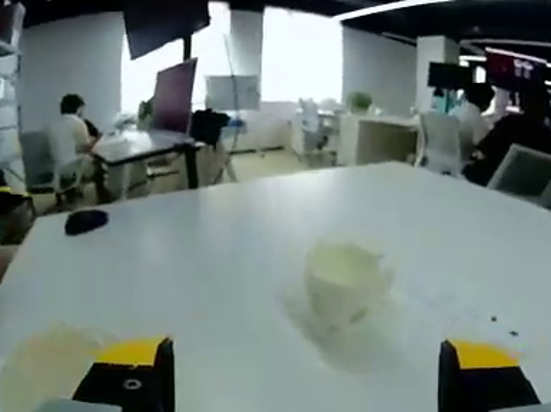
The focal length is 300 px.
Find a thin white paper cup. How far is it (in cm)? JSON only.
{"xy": [345, 283], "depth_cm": 26.6}
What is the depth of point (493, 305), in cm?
32.5
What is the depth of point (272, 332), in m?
0.30
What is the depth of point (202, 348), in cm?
26.9
